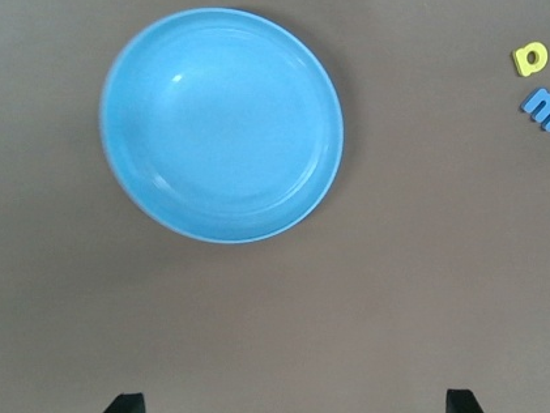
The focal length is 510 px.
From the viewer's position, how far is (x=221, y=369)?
0.551m

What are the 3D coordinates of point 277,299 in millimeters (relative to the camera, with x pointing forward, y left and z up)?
(513, -4, -94)

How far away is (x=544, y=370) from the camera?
0.526 meters

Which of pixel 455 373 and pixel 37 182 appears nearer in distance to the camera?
pixel 37 182

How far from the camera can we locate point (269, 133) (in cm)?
44.4

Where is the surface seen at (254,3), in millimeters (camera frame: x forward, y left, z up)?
(410, 16, 163)

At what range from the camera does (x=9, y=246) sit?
510 mm

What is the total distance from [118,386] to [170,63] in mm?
354

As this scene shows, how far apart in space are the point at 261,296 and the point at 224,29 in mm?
254

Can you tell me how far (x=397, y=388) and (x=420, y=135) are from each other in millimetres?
286

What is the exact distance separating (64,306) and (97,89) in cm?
22.6

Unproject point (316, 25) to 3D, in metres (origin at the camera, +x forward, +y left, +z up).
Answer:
(0.412, -0.035, 0.148)

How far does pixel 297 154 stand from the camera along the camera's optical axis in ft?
1.469

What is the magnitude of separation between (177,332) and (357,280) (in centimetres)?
19.5

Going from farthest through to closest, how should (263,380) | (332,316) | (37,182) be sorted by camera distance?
(263,380)
(332,316)
(37,182)

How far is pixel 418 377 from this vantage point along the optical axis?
53.9cm

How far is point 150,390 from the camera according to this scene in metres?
0.568

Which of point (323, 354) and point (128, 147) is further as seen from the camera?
point (323, 354)

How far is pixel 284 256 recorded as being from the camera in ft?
1.622

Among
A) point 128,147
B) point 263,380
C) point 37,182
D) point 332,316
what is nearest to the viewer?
point 128,147

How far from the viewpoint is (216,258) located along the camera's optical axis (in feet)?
1.639

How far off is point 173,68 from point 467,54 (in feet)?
0.803
